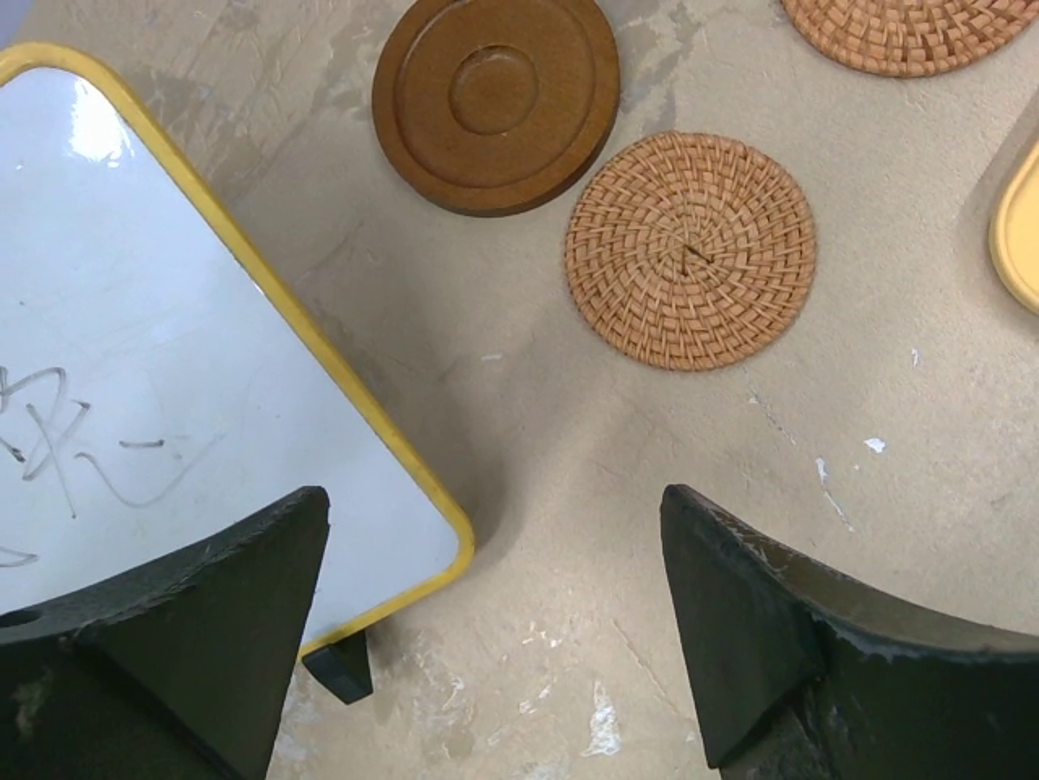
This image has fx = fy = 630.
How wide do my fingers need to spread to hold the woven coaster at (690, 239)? 9.8 cm
